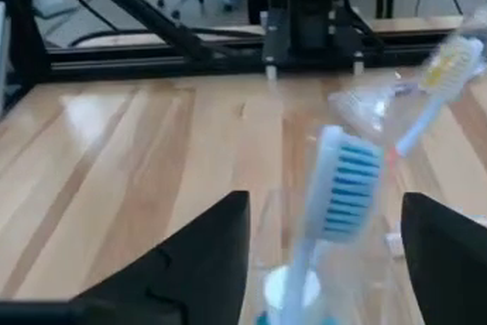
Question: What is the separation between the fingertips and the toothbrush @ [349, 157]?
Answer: I estimate 0.013 metres.

